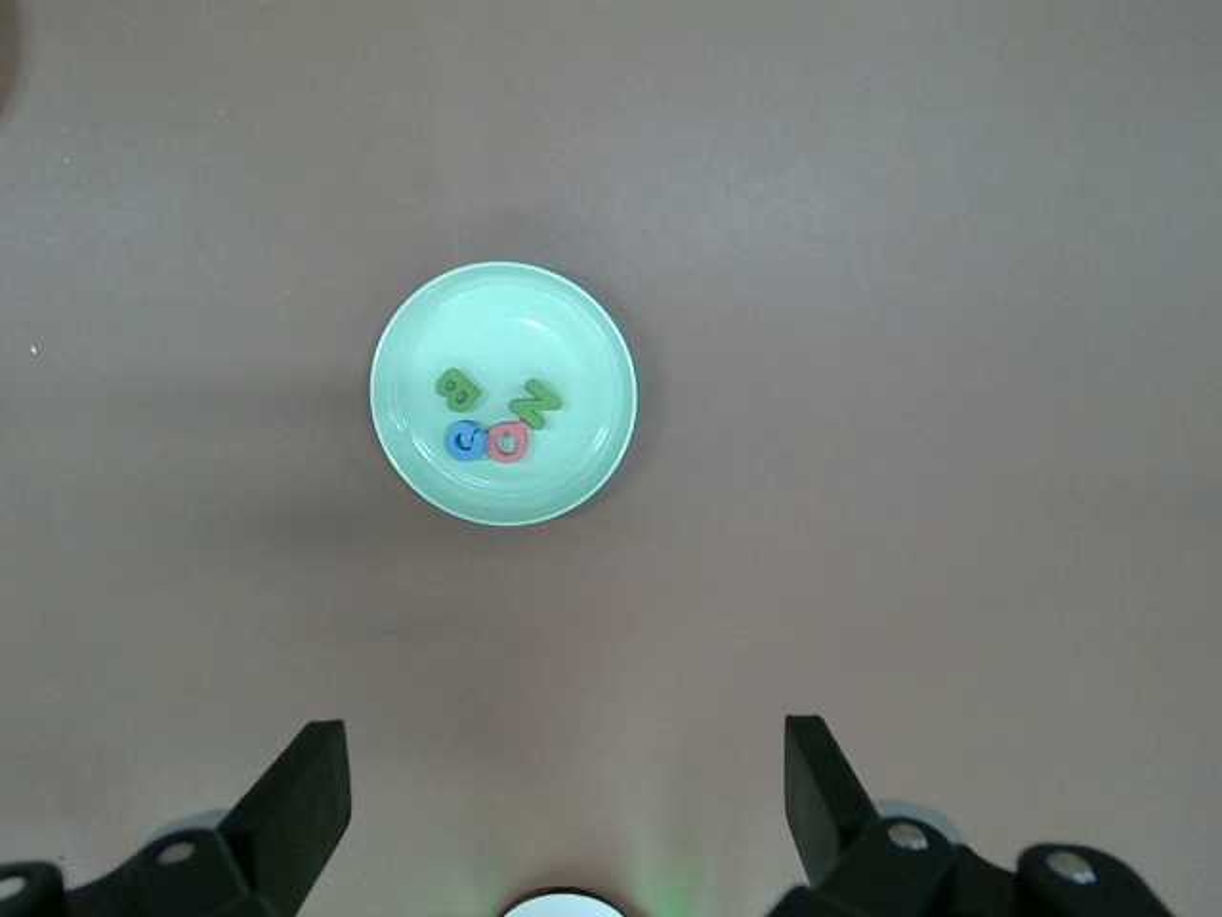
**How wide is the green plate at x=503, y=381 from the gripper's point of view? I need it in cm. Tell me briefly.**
The physical width of the green plate at x=503, y=381 comes out to 19.8 centimetres.

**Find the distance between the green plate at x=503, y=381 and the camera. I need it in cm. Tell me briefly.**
The camera is separated from the green plate at x=503, y=381 by 56.6 centimetres.

